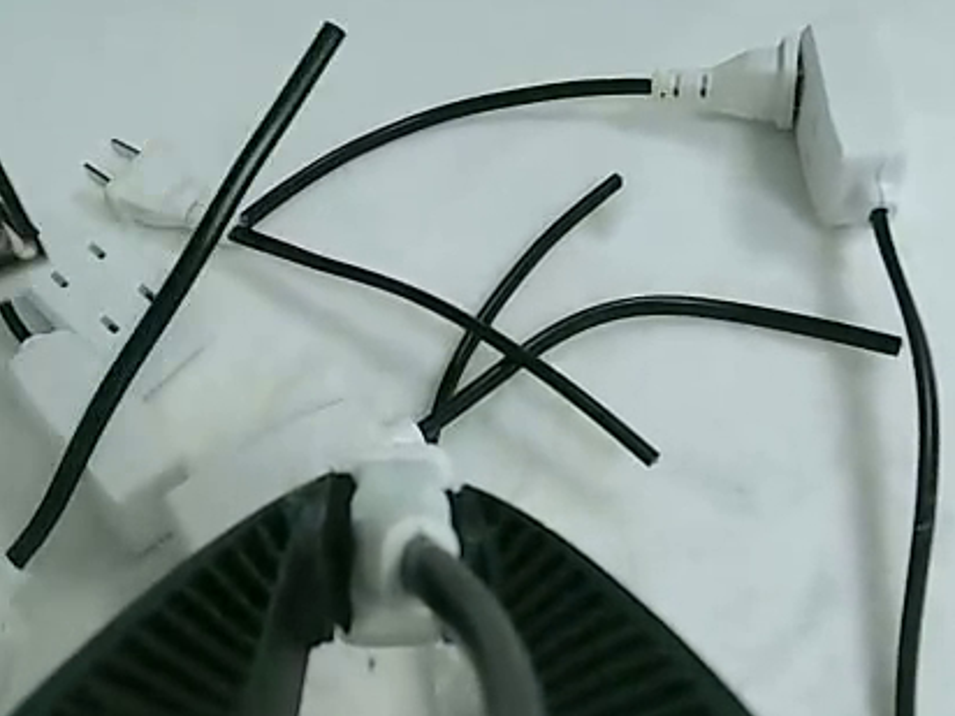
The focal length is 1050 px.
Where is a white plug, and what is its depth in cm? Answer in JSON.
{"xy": [388, 582], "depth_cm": 12.4}
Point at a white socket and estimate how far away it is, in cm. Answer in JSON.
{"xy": [833, 130], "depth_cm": 25.6}
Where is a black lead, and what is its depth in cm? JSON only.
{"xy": [589, 89], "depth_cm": 30.4}
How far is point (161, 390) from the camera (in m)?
0.265
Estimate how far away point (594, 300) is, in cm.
27.2
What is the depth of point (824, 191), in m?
0.266
